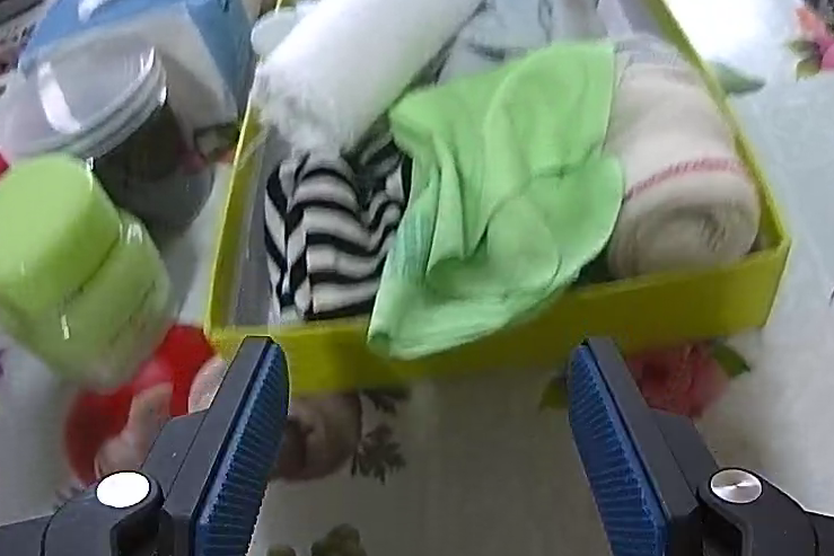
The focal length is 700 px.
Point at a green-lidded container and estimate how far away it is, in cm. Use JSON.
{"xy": [71, 270], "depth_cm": 17.0}
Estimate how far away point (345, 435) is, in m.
0.177
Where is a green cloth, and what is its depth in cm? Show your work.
Location: (516, 188)
Opposite edges: (410, 200), (621, 200)
Span in the image = 621 - 410 = 211 px
Physical span ≈ 5.4 cm
Distance = focal length × physical span / span in the image = 700 × 5.4 / 211 = 17.9 cm
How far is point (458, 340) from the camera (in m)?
0.144
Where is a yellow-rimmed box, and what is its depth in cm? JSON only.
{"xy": [722, 300], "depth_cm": 16.0}
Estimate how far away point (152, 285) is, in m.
0.202
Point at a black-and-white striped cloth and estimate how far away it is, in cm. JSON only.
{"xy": [327, 209], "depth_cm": 18.3}
